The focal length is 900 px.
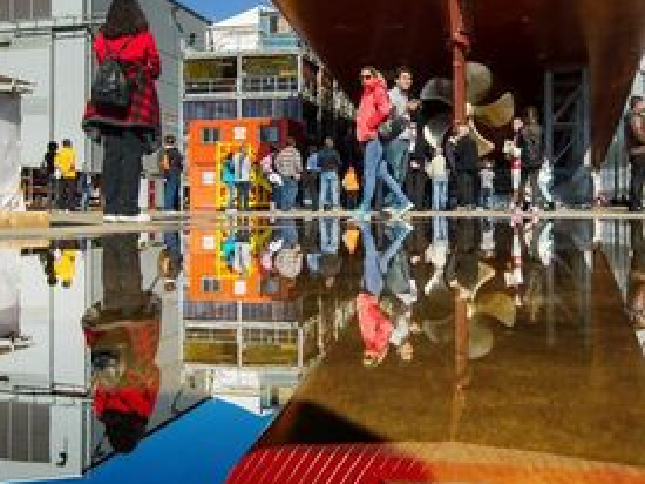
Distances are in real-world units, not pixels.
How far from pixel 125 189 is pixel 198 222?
2608 millimetres

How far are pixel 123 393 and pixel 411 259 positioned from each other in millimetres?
3062

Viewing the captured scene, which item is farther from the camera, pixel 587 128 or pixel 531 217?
pixel 587 128

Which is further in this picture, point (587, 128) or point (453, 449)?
point (587, 128)

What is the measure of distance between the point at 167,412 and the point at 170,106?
37497mm

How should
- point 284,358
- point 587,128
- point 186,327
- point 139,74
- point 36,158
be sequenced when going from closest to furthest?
point 284,358, point 186,327, point 139,74, point 587,128, point 36,158

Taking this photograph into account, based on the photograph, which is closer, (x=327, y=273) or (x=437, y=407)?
(x=437, y=407)

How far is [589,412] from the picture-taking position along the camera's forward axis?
139cm

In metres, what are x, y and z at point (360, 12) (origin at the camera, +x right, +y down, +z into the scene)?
(0.64, -3.83, 14.90)

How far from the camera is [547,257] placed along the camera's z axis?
4592 millimetres

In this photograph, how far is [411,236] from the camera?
6886mm

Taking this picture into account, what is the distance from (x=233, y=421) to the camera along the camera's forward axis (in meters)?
1.49

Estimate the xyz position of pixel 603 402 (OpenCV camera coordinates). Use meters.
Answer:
(0.46, 0.26, 1.45)

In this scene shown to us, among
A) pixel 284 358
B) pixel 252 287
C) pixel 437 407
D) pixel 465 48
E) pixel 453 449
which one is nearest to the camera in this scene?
pixel 453 449

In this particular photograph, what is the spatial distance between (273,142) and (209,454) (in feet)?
69.0

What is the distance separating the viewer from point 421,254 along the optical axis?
16.1 ft

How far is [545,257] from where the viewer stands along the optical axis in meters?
4.61

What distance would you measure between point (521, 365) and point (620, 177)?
2900 centimetres

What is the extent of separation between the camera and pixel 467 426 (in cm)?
131

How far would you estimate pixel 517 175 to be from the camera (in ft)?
45.4

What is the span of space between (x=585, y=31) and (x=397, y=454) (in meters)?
15.8

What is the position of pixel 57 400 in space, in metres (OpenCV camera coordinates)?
(-0.44, 0.26, 1.58)

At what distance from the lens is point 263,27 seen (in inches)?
1188
